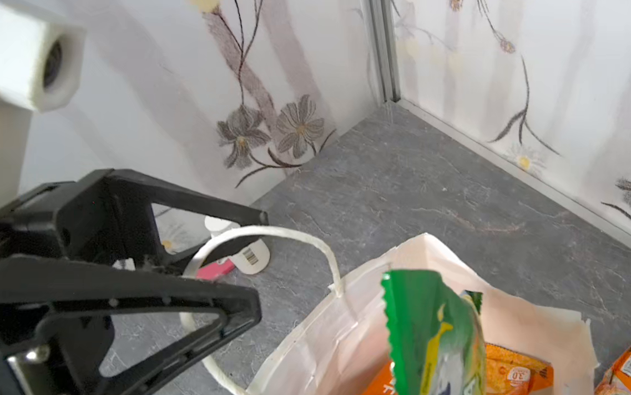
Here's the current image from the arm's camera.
1. Need depth of pixel (89, 319) from the camera. A rough figure will do. Reply in plain English.
About 6 inches from the camera.
2. Of the two, pixel (111, 294) and pixel (397, 140), which one is farther back? Reply in plain English.
Probably pixel (397, 140).
3. How far is pixel (478, 218) from where the picture was taken? A rough figure will do. Reply in plain English.
Its depth is about 21 inches.
